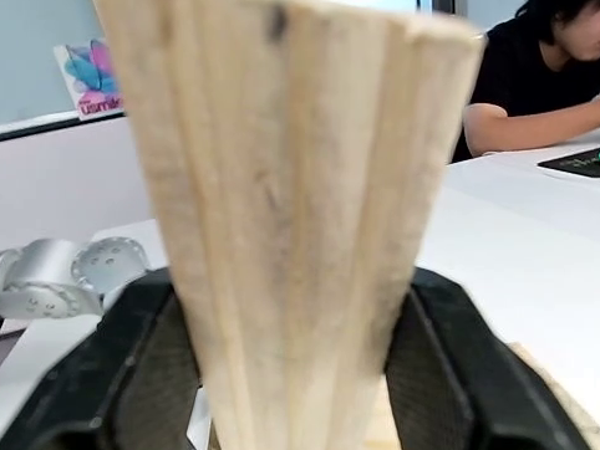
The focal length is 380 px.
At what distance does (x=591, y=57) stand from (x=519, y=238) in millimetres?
689

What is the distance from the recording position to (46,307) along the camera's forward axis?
296 mm

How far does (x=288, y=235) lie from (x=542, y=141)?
37.47 inches

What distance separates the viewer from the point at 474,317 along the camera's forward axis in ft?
0.204

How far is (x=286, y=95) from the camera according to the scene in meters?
0.057

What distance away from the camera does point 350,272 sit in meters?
0.064

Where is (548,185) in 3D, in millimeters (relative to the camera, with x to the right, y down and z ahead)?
(406, -62, 650)

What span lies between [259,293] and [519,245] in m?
0.494

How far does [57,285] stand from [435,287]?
1.015 ft

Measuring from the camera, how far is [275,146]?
0.196ft

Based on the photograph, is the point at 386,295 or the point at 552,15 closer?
the point at 386,295

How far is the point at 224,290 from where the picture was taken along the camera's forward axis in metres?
0.064

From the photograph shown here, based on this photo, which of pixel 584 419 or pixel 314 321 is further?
pixel 584 419

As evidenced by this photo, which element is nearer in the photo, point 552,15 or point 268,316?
point 268,316

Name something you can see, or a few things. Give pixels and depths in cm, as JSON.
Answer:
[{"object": "leg", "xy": [288, 251], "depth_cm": 6.1}]

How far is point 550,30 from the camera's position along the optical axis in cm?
94.2

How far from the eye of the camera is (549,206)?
0.569 meters

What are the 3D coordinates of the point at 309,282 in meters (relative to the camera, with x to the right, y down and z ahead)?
(0.002, 0.010, 0.063)
